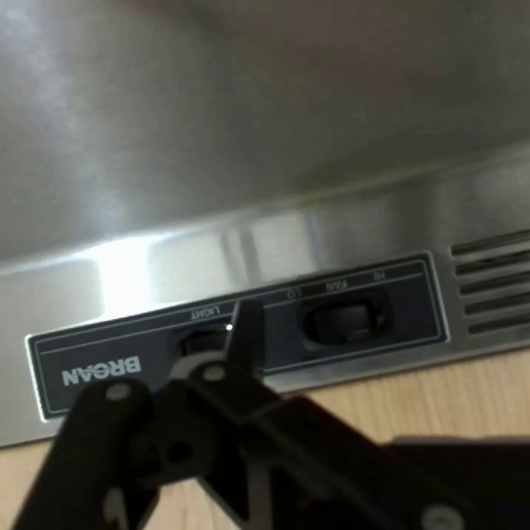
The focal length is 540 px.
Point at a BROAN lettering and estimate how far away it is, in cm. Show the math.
Location: (119, 366)
Endpoints: (62, 378), (139, 363)
Apparent size = √((139 − 62)² + (378 − 363)²) = 78 px
Real size ≈ 2.9 cm
Depth = focal length × real size / apparent size = 540 × 2.9 / 78 = 20.1 cm
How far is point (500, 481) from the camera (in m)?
0.087
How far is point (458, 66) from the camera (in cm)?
13.2
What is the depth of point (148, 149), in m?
0.144
